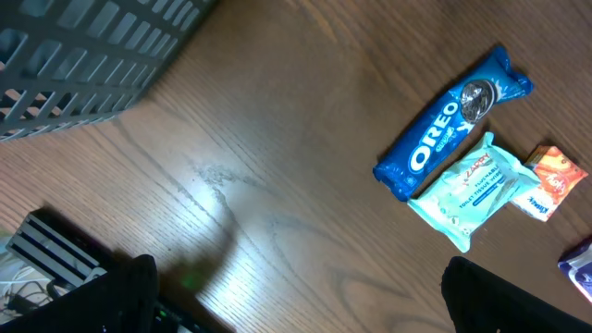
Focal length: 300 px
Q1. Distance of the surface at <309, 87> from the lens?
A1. I'd say 13.8 inches.

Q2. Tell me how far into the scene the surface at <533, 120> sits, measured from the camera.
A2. Looks like 13.9 inches.

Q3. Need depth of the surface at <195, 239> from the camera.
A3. I'd say 15.0 inches.

